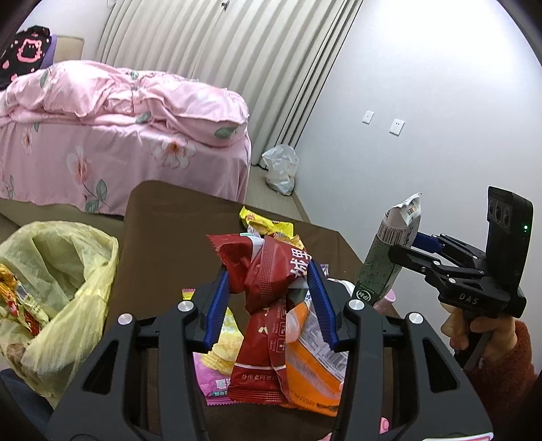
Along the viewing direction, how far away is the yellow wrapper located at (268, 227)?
About 15.6 inches
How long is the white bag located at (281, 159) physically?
About 19.6 inches
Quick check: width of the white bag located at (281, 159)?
About 10.8 inches
